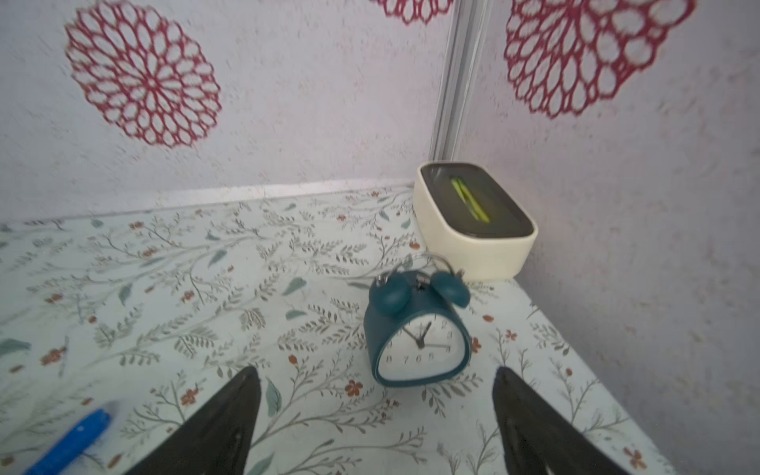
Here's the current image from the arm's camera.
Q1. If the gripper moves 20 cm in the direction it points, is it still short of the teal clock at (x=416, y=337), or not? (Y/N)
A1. N.

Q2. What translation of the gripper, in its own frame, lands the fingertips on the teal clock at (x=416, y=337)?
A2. Move 0.032 m right, 0.088 m down and 0.103 m forward.

